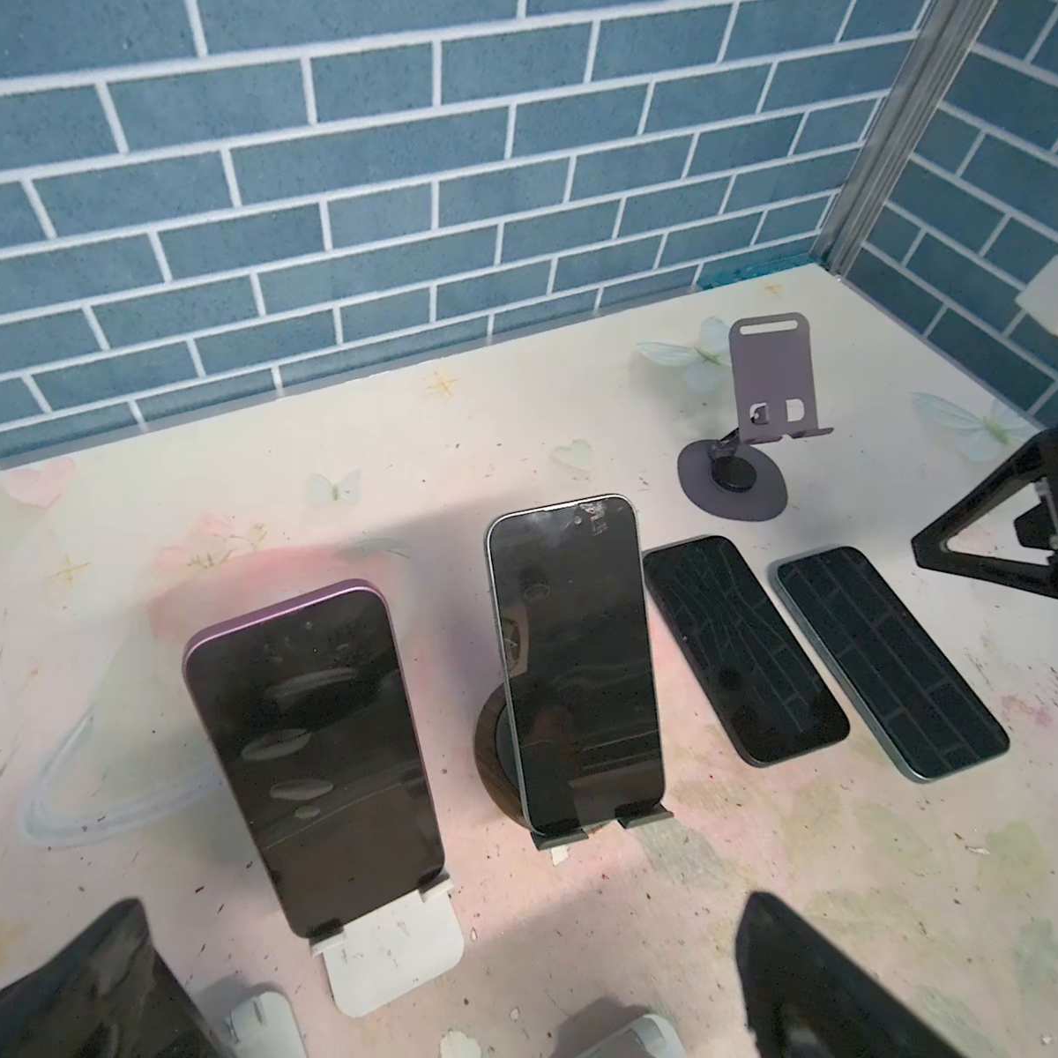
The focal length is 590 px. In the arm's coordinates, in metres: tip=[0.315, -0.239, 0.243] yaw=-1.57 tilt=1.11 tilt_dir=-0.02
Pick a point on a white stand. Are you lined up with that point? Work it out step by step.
White stand: pixel (402, 953)
Spot straight below the gripper: (423, 992)
Offset right in the image: about -0.010 m
Offset up in the image: about 0.014 m
Image right, in the arm's axes = (cos(yaw), sin(yaw)) = (cos(-1.57), sin(-1.57)) = (0.001, -1.000)
Image up, in the arm's axes = (-sin(yaw), cos(yaw)) = (1.000, 0.001)
Move = offset right * image right + offset up * image up = -0.010 * (0.001, -1.000) + 0.014 * (1.000, 0.001) = (0.014, 0.010) m
Goal = tip + move = (0.315, -0.239) + (0.014, 0.010) = (0.329, -0.229) m
Distance to move = sqrt(0.014^2 + 0.010^2) = 0.017 m
Lined up (within 0.02 m)? 0.017 < 0.02, so yes
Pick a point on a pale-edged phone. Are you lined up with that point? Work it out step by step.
Pale-edged phone: pixel (577, 668)
Spot straight below the gripper: (423, 992)
Offset right in the image: about 0.067 m
Offset up in the image: about 0.111 m
Image right, in the arm's axes = (cos(yaw), sin(yaw)) = (cos(-1.57), sin(-1.57)) = (0.001, -1.000)
Image up, in the arm's axes = (-sin(yaw), cos(yaw)) = (1.000, 0.001)
Move = offset right * image right + offset up * image up = 0.067 * (0.001, -1.000) + 0.111 * (1.000, 0.001) = (0.111, -0.067) m
Goal = tip + move = (0.315, -0.239) + (0.111, -0.067) = (0.426, -0.306) m
Distance to move = sqrt(0.111^2 + (-0.067)^2) = 0.130 m
Lined up (within 0.02 m)? 0.130 >= 0.02, so no
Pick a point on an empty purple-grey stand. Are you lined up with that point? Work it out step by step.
Empty purple-grey stand: pixel (763, 384)
Spot straight below the gripper: (423, 992)
Offset right in the image: about 0.227 m
Offset up in the image: about 0.319 m
Image right, in the arm's axes = (cos(yaw), sin(yaw)) = (cos(-1.57), sin(-1.57)) = (0.001, -1.000)
Image up, in the arm's axes = (-sin(yaw), cos(yaw)) = (1.000, 0.001)
Move = offset right * image right + offset up * image up = 0.227 * (0.001, -1.000) + 0.319 * (1.000, 0.001) = (0.319, -0.227) m
Goal = tip + move = (0.315, -0.239) + (0.319, -0.227) = (0.634, -0.466) m
Distance to move = sqrt(0.319^2 + (-0.227)^2) = 0.392 m
Lined up (within 0.02 m)? 0.392 >= 0.02, so no
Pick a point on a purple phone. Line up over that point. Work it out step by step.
Purple phone: pixel (316, 761)
Spot straight below the gripper: (423, 992)
Offset right in the image: about -0.042 m
Offset up in the image: about 0.061 m
Image right, in the arm's axes = (cos(yaw), sin(yaw)) = (cos(-1.57), sin(-1.57)) = (0.001, -1.000)
Image up, in the arm's axes = (-sin(yaw), cos(yaw)) = (1.000, 0.001)
Move = offset right * image right + offset up * image up = -0.042 * (0.001, -1.000) + 0.061 * (1.000, 0.001) = (0.061, 0.042) m
Goal = tip + move = (0.315, -0.239) + (0.061, 0.042) = (0.376, -0.197) m
Distance to move = sqrt(0.061^2 + 0.042^2) = 0.074 m
Lined up already (within 0.02 m)? 0.074 >= 0.02, so no
